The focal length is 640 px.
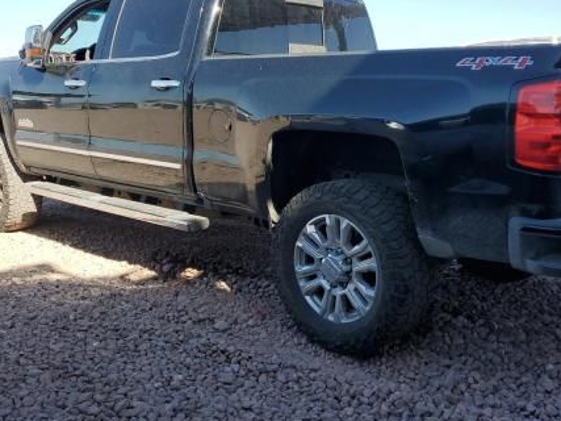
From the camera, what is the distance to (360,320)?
313 cm

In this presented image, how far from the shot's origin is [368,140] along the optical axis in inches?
128

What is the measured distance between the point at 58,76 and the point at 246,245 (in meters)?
2.00

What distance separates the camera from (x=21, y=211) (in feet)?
19.0

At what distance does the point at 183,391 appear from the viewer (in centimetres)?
293

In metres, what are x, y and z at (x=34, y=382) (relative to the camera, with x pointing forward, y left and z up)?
(2.97, 1.10, -0.76)

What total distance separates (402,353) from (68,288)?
7.43 ft

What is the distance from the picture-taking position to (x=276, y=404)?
2.84 metres

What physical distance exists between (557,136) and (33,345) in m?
2.69

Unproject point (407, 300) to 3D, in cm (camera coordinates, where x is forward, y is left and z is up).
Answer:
(298, -60, -42)

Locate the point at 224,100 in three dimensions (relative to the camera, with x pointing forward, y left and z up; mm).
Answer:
(3630, 321, 627)

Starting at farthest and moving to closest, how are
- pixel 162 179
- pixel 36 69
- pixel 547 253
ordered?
pixel 36 69
pixel 162 179
pixel 547 253

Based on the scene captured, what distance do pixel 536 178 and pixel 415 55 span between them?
78cm

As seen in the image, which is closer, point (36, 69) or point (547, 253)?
point (547, 253)

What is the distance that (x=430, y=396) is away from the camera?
2892 millimetres

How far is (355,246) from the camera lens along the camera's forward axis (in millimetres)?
3190

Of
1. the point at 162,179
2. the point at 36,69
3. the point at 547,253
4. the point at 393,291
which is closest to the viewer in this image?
the point at 547,253

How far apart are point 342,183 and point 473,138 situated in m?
0.80

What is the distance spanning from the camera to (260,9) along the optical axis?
4186mm

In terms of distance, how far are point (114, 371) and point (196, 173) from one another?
51.8 inches

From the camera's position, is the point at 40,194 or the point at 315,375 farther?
the point at 40,194

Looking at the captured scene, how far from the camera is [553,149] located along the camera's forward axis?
8.10ft
